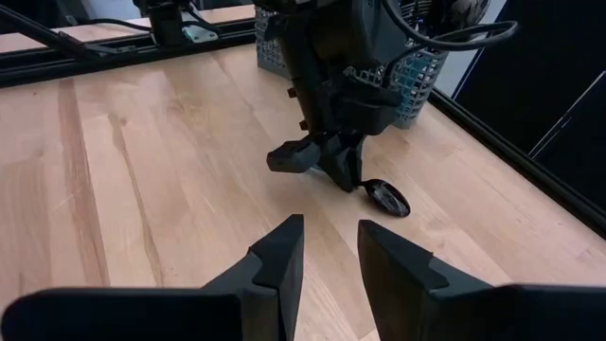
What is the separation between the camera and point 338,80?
33.3 cm

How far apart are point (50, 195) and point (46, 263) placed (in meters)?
0.092

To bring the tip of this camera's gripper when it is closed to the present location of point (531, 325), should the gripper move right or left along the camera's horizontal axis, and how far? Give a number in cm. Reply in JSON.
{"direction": "right", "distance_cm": 1.6}

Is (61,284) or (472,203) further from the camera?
(472,203)

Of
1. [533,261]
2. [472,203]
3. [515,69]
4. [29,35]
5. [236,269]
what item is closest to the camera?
[236,269]

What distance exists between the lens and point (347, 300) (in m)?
0.307

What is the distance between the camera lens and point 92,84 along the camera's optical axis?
501mm

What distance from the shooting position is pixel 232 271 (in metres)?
0.065

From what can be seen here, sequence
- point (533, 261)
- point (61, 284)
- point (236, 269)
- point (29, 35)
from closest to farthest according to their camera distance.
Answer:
point (236, 269) < point (61, 284) < point (533, 261) < point (29, 35)

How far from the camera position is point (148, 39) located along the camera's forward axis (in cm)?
57.2

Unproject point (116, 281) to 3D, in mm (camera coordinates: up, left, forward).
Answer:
(-107, 185, 299)

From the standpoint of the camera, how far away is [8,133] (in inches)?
16.30

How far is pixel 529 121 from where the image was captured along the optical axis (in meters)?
1.322

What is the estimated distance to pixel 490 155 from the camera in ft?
1.543

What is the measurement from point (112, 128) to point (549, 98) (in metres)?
1.509

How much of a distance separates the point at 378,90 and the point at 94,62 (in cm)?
48.1

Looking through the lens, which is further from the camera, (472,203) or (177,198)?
(472,203)

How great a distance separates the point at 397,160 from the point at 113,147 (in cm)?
39.7

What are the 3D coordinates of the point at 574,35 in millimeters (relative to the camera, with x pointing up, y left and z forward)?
(499, -980, 1108)

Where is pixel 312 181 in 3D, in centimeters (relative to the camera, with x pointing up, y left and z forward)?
(-1.1, -1.0, 40.6)

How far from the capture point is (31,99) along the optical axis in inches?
18.24

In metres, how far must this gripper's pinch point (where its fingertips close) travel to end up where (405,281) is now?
0.045

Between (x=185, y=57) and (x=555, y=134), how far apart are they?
1.410 metres

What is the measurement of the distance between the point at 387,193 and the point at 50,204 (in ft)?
1.299

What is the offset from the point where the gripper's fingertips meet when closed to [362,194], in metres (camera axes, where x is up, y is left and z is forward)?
(-0.010, -0.063, 0.288)

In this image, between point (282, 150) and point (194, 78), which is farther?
point (194, 78)

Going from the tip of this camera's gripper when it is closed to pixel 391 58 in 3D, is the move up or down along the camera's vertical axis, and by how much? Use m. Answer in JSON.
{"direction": "up", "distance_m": 0.124}
